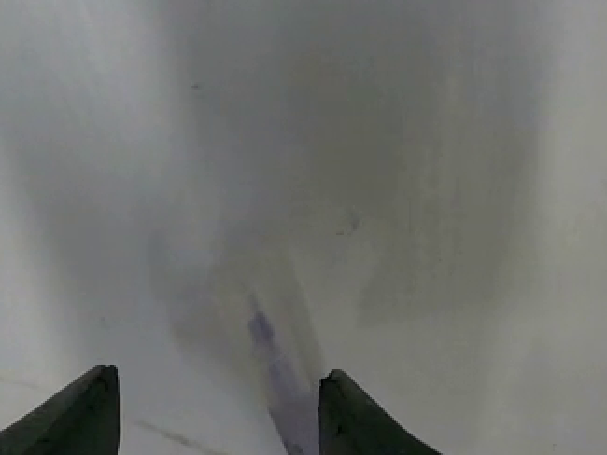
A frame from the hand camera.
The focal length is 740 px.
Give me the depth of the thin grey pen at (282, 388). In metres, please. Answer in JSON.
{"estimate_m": 0.175}

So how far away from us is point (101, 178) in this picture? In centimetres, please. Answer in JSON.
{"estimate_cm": 13.7}

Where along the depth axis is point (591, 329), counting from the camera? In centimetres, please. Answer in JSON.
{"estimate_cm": 15.9}

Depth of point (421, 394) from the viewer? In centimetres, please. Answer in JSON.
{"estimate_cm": 17.5}

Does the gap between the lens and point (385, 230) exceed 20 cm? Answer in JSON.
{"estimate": false}

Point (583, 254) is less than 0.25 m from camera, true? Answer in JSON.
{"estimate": true}

